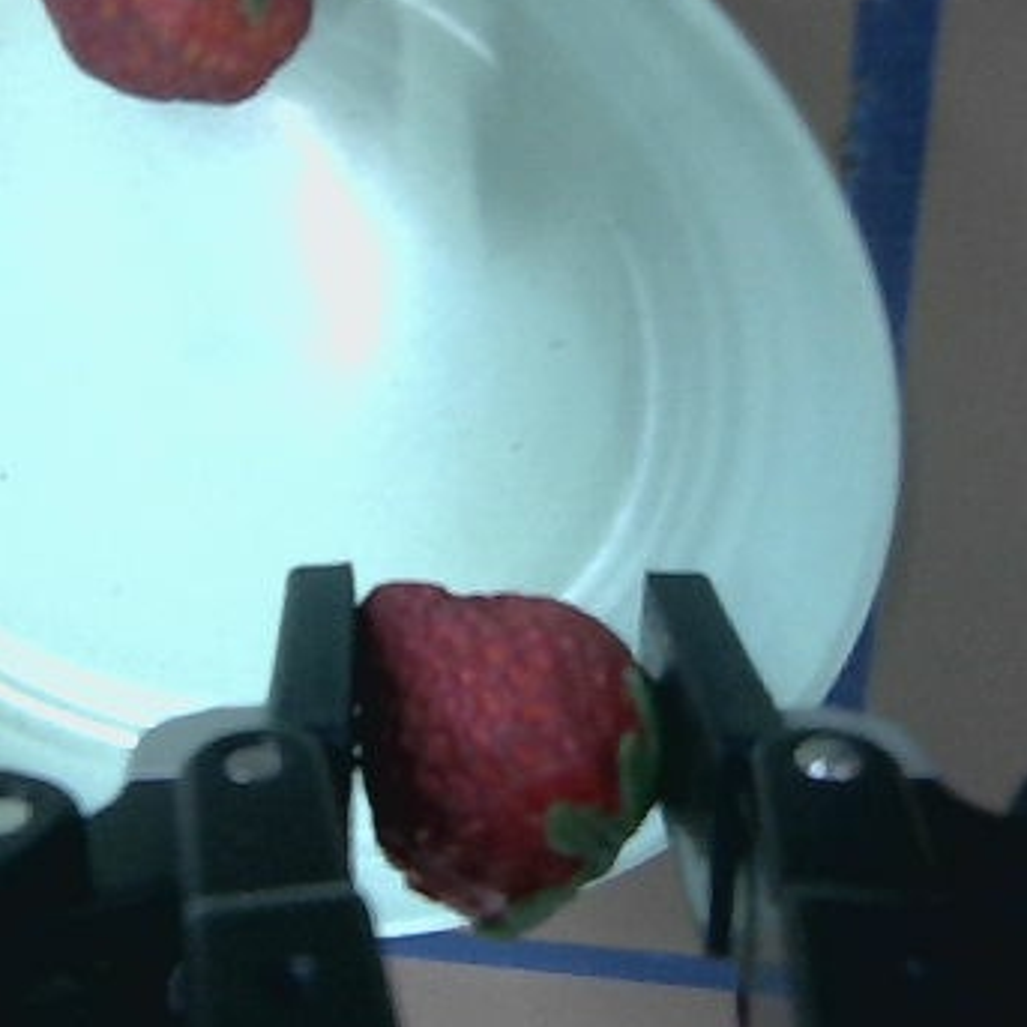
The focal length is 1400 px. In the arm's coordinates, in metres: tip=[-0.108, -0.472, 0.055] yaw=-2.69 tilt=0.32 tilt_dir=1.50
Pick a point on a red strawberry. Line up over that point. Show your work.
Red strawberry: pixel (504, 711)
Spot straight below the gripper: (505, 649)
Gap right in the picture ≈ 0.002 m
Gap up in the picture ≈ 0.011 m, ignoring height (the point only appears below the landing spot because of the viewpoint)
Picture right, in the arm's axes = (cos(yaw), sin(yaw)) = (cos(-2.69), sin(-2.69)) = (-0.900, -0.436)
Picture up, in the arm's axes = (-sin(yaw), cos(yaw)) = (0.436, -0.900)
Move = gap right × picture right + gap up × picture up = 0.002 × (-0.900, -0.436) + 0.011 × (0.436, -0.900) = (0.003, -0.011) m
New position = tip + move = (-0.108, -0.472) + (0.003, -0.011) = (-0.105, -0.483) m
Length of the move = √(0.003² + (-0.011)²) = 0.011 m
Lined up before the move (within 0.02 m)? 0.011 < 0.02, so yes
